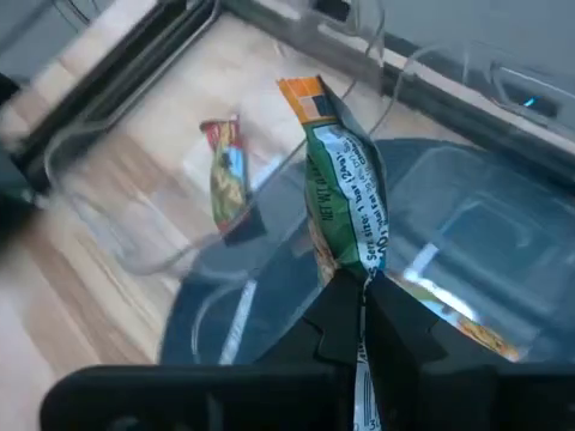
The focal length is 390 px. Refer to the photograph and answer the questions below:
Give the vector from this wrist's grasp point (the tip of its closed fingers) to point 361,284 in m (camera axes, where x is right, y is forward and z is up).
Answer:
(-0.001, -0.014, 0.003)

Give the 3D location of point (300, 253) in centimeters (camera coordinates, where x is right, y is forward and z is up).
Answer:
(1.1, 33.1, -3.2)

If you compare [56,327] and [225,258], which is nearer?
[225,258]

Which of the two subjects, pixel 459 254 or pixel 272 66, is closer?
pixel 459 254

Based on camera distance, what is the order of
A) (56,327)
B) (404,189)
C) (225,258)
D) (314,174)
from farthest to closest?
(56,327) → (225,258) → (404,189) → (314,174)

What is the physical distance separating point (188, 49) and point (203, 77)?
0.177ft

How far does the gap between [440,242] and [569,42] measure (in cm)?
22.0

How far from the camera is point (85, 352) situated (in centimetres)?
36.9

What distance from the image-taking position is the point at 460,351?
0.060 m

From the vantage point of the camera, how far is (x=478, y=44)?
0.341m

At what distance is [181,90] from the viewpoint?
1.488ft

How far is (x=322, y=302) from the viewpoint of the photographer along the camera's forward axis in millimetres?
82

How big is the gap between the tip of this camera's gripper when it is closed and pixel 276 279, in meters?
0.227

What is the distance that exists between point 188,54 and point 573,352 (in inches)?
18.76

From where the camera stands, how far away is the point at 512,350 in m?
0.248

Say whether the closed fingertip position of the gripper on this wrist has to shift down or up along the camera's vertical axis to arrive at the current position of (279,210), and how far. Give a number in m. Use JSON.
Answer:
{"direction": "up", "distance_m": 0.024}

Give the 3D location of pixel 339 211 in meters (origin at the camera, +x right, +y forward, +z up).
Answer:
(0.014, 0.102, 0.001)

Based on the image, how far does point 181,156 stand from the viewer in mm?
417

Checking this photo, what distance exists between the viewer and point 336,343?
6.5 cm

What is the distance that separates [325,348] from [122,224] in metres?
0.389

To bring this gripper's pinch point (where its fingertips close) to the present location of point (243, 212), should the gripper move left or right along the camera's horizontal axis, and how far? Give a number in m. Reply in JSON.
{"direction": "left", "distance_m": 0.057}

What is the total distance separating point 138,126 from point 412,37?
1.014 feet

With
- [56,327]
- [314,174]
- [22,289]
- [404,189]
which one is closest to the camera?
[314,174]

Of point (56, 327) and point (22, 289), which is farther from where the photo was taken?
point (22, 289)

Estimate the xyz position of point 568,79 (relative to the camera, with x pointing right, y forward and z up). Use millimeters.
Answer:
(236, 308, 115)

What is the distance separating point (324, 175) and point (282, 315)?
0.234 metres

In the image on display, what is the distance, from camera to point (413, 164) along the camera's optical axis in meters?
0.325
